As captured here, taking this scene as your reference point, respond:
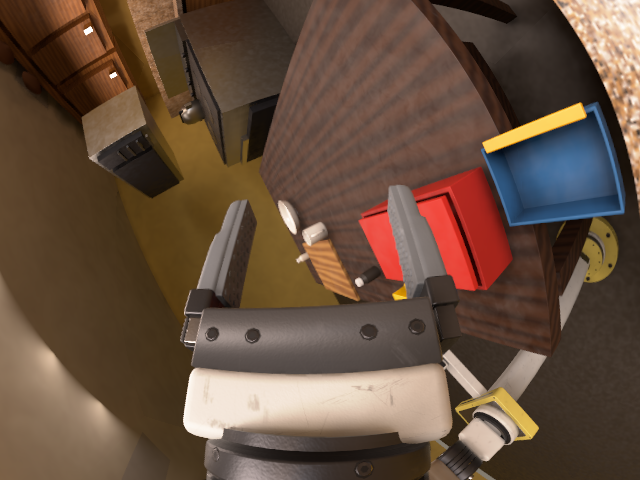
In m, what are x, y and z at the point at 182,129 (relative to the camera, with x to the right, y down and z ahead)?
(-2.962, -2.381, 4.726)

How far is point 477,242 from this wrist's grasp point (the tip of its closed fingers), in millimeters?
330

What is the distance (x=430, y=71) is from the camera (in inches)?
13.76

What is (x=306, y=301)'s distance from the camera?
536.1cm

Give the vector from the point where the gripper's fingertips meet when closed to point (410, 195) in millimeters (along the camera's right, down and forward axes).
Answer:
(42, -2, -17)

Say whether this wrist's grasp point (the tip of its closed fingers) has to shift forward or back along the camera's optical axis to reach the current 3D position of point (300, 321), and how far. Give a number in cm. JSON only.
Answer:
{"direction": "back", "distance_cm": 6.1}

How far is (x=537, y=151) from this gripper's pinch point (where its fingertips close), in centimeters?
34.5

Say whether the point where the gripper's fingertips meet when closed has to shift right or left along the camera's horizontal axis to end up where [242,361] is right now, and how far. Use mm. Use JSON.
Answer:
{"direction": "left", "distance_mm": 20}

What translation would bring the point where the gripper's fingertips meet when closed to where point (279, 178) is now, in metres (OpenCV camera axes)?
(-0.236, -0.341, 1.351)

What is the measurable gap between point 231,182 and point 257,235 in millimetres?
1220

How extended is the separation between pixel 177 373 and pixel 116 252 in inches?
83.03

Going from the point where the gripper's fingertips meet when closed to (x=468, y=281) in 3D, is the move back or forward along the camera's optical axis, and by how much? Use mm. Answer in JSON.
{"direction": "forward", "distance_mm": 235}

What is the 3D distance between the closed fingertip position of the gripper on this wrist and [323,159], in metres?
0.791

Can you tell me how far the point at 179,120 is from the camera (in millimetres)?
4705

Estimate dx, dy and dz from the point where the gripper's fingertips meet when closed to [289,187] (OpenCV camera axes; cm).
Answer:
(-16.5, -26.8, 126.2)

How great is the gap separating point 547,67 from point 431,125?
907 millimetres

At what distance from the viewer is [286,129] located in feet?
3.363

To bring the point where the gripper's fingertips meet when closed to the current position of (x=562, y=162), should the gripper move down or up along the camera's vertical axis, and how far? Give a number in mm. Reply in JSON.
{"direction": "up", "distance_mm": 85}

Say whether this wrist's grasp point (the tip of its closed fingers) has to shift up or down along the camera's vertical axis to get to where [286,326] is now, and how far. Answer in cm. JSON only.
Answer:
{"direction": "down", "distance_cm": 4.2}

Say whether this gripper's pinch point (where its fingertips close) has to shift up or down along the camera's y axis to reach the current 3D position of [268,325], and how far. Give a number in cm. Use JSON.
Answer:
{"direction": "down", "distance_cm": 4.2}
